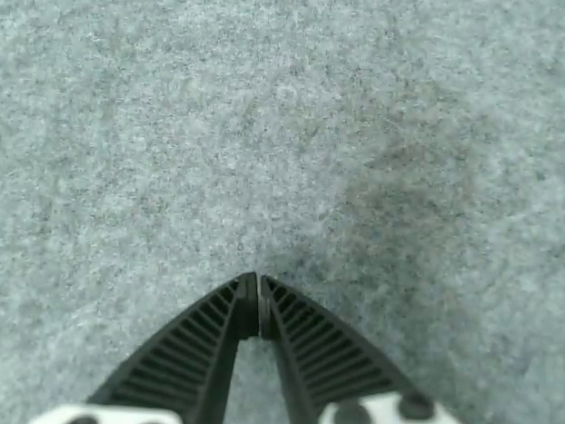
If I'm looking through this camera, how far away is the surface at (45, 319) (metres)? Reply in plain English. The estimated depth of the surface at (45, 319) from the camera is 0.152 m.
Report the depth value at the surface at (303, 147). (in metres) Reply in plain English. In this image, the depth of the surface at (303, 147) is roughly 0.175 m.
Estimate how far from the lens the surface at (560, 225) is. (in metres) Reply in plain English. The image puts the surface at (560, 225) at a depth of 0.165 m.
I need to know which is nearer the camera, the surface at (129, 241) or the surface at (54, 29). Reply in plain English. In this photo, of the surface at (129, 241) and the surface at (54, 29), the one closer to the camera is the surface at (129, 241).
